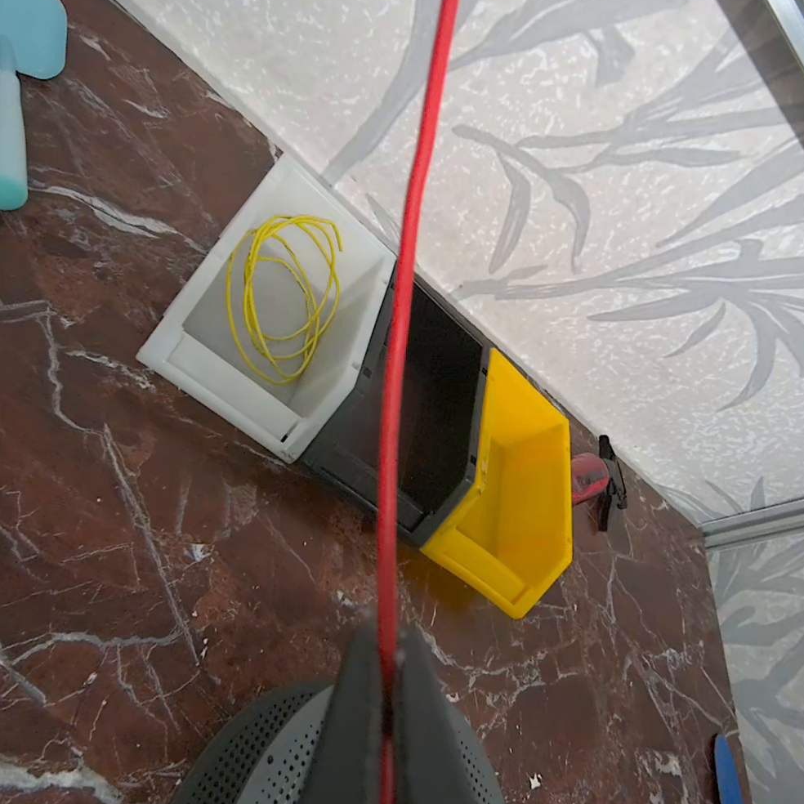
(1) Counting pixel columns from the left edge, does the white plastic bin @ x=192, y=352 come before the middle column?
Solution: yes
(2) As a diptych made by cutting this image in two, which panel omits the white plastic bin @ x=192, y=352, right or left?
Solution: right
